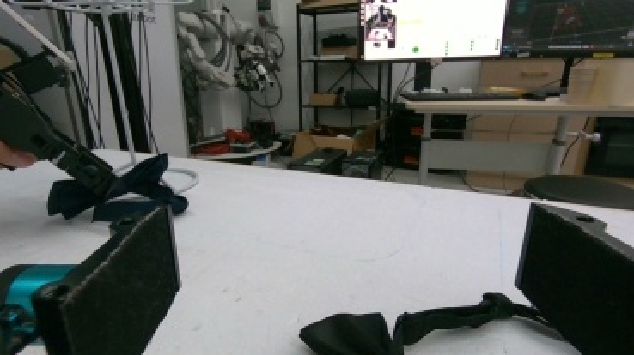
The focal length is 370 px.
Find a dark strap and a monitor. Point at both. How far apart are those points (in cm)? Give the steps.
Dark strap: at (349, 338), depth ≈ 17.9 cm
Monitor: at (414, 30), depth ≈ 160.1 cm
Offset in the image plane ≈ 93.1 cm
Depth offset = 160.1 - 17.9 = 142.2 cm
Distance = √(offset in the image plane² + depth offset²) = √(93.1² + 142.2²) = 170.0 cm
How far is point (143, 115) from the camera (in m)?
1.370
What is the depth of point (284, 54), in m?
3.319
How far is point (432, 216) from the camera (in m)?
0.348
